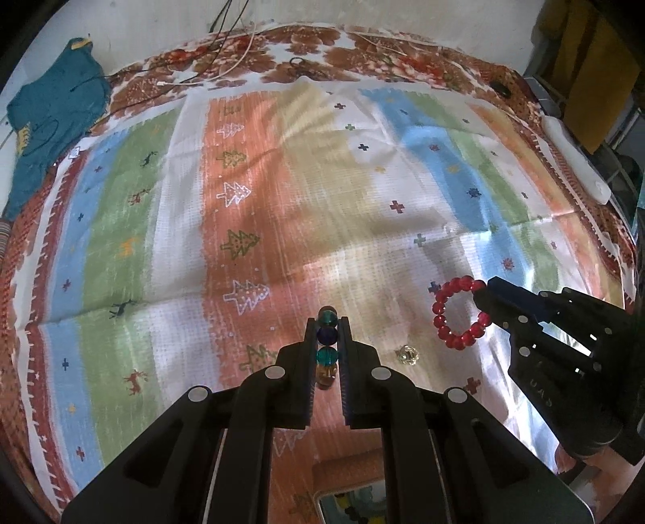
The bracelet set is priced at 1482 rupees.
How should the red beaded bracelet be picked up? Grip it gently, without pulling the string
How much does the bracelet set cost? 1482 rupees
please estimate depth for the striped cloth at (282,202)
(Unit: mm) about 275 millimeters
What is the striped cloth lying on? A brown and red patterned fabric
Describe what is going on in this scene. Black gripper jaws reach over a striped cloth printed with small trees, reindeer and stars, which lies on top of a brown and red patterned fabric. A string of dark and teal beads is between the near jaws, while a second black gripper at the right is by a red beaded bracelet. A small shiny round item also lies on the cloth, and there is a teal fabric item at the upper left.
